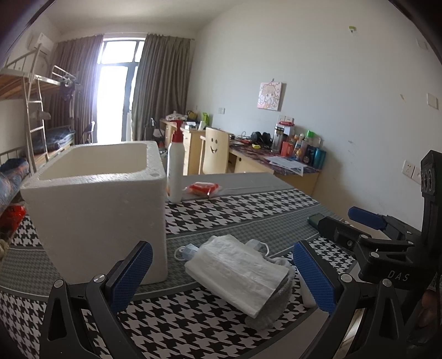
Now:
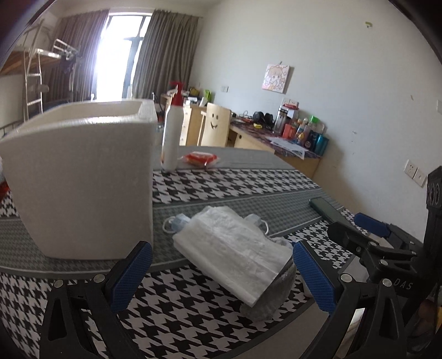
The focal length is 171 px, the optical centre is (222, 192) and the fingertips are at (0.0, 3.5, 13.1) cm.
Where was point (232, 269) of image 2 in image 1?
[236, 288]
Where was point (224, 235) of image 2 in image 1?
[227, 261]
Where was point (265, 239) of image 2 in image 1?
[264, 261]
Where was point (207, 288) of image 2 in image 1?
[216, 305]
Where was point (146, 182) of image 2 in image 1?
[161, 223]
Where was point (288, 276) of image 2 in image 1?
[284, 291]
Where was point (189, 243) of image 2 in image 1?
[199, 269]
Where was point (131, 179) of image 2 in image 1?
[147, 223]
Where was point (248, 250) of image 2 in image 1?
[249, 272]
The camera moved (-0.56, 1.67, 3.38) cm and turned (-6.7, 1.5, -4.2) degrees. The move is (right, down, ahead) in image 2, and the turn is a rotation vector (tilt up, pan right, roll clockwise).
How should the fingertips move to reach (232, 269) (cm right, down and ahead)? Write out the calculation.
Same point in image 1: (236, 288)
Lens distortion: too large to triangulate
Estimated depth ≈ 15.3 cm
Right of the camera ≈ 0.9 cm
Down from the camera ≈ 7.5 cm
Offset = (right, down, depth) − fingertips = (0.9, 7.5, 15.3) − (0.0, 3.5, 13.1) = (0.9, 4.0, 2.2) cm
Would closing now pinch that exact spot? no
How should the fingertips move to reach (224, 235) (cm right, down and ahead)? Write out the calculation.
Same point in image 1: (227, 261)
Lens distortion: small
Without the rotation = (227, 261) rotated by (6.7, -1.5, 4.2) degrees = (218, 239)
Shift in x = 218 − 224 = -6 px, too small to triangulate
Estimated depth ≈ 18.0 cm
Right of the camera ≈ 0.2 cm
Down from the camera ≈ 4.7 cm
Offset = (right, down, depth) − fingertips = (0.2, 4.7, 18.0) − (0.0, 3.5, 13.1) = (0.2, 1.2, 4.9) cm
Would closing now pinch that exact spot? no
